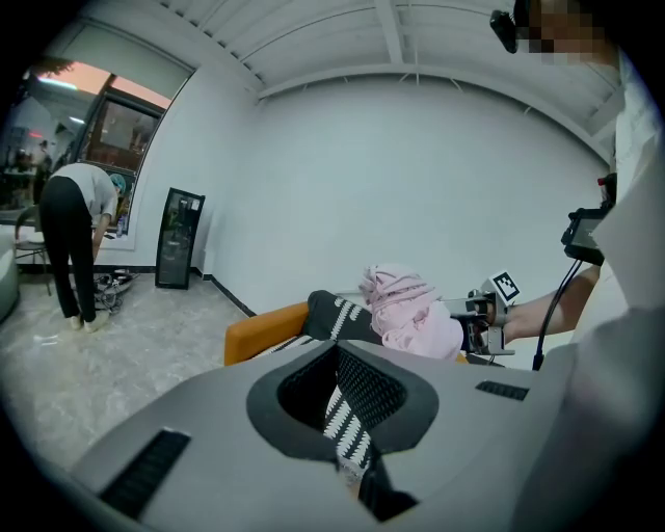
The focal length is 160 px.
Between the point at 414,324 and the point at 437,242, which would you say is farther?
the point at 437,242

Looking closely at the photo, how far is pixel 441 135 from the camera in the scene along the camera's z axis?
83.3 cm

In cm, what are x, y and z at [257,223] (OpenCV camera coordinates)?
(-79.0, -43.0, 150.9)

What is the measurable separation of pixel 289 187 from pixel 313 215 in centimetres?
42.6

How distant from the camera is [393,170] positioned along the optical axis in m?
0.99

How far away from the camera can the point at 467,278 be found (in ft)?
2.60

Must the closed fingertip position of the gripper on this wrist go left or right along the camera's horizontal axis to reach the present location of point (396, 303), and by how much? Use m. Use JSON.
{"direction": "right", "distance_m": 0.102}

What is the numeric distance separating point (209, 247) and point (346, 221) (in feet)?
6.43

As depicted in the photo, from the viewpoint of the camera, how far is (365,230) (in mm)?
1064

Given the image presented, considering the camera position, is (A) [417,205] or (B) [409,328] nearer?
(B) [409,328]

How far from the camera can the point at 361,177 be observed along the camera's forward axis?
1083mm

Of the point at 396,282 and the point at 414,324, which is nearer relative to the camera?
the point at 414,324

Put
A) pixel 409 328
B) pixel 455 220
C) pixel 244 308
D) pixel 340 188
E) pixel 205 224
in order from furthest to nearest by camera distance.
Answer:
pixel 205 224
pixel 244 308
pixel 340 188
pixel 455 220
pixel 409 328

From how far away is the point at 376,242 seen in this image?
3.379 feet

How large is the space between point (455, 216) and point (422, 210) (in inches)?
8.62

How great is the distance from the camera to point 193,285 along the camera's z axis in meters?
1.61

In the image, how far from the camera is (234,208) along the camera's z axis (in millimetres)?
1710

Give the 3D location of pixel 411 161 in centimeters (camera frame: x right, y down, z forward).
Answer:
(55.9, -74.1, 93.3)

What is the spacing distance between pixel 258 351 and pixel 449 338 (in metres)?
0.82

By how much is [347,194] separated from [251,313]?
1470mm

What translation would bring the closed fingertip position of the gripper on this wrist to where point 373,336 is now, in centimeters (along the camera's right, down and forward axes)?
(23.7, 38.1, 78.9)

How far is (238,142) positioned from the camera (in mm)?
1694

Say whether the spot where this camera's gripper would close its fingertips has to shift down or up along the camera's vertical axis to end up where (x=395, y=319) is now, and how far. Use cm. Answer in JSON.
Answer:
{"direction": "down", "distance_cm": 3.8}

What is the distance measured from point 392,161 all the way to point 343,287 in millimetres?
992

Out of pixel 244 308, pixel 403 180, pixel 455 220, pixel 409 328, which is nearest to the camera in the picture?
pixel 409 328

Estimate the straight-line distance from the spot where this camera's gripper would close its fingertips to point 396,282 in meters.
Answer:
0.19

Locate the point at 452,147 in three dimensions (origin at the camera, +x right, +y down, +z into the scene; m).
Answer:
(0.855, -0.852, 0.806)
